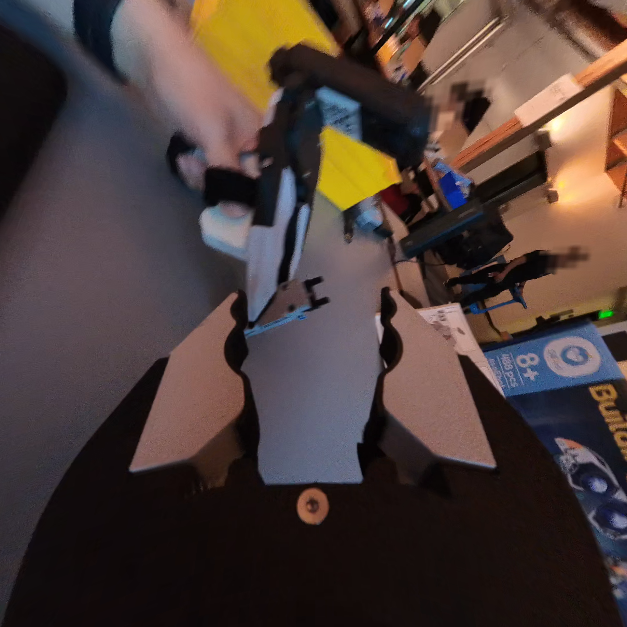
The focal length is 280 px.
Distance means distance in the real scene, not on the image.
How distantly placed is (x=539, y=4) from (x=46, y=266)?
25.074ft

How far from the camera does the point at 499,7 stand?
482.3 cm

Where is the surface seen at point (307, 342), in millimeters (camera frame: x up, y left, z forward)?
(-29, 5, 282)

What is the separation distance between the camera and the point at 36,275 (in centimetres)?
14.4

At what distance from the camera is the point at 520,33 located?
4.838 metres

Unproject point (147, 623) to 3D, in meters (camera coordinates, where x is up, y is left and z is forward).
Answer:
(-0.043, 0.023, 0.038)

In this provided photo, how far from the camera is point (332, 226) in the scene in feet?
1.392

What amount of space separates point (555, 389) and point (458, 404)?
323mm

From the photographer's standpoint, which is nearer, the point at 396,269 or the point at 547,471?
the point at 547,471

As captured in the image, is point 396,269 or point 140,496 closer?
point 140,496

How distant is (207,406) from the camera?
7.4 centimetres

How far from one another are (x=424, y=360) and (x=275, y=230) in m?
0.125

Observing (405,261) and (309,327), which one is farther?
(405,261)

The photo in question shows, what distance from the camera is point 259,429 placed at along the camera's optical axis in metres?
0.204

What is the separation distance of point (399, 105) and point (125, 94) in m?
0.220

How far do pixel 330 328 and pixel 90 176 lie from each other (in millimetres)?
242

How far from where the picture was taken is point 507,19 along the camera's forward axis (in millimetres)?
4958

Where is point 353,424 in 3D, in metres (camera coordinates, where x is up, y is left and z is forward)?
(-0.117, -0.043, 0.289)

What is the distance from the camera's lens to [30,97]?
6.19 inches

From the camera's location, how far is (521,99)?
4.685 m

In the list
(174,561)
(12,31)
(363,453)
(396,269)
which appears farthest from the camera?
(396,269)

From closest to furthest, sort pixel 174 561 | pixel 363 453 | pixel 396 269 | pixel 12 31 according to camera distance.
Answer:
pixel 174 561 < pixel 12 31 < pixel 363 453 < pixel 396 269

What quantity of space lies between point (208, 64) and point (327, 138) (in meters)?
0.194
